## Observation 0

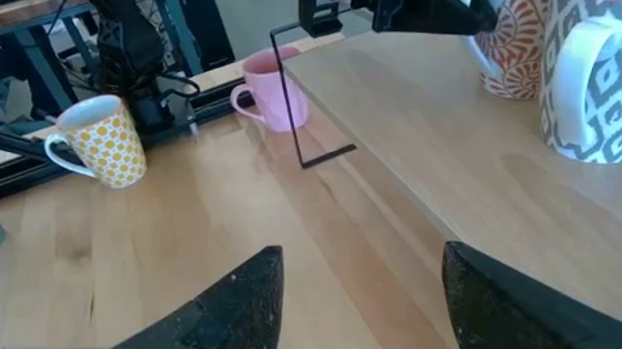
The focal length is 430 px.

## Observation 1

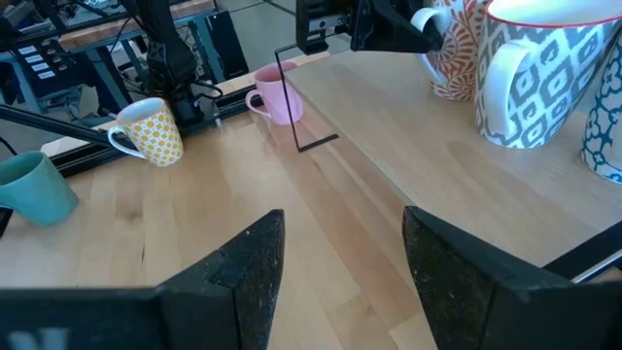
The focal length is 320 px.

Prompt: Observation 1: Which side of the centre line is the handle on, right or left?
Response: right

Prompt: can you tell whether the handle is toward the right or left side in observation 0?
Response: right

